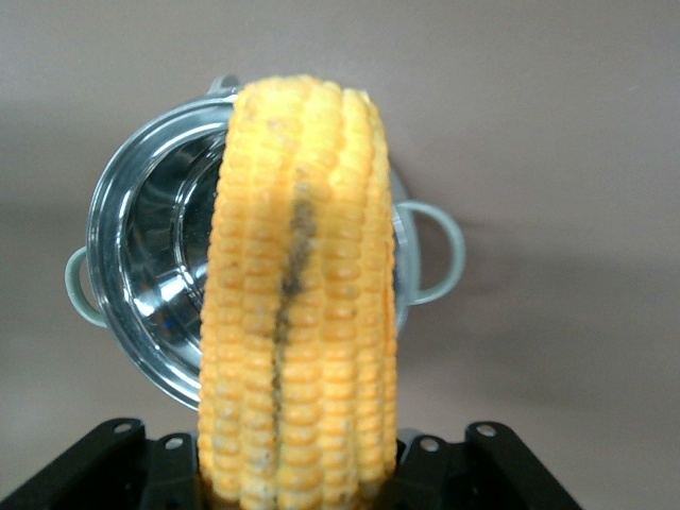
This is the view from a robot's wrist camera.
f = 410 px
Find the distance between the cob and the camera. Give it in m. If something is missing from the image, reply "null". 0.089
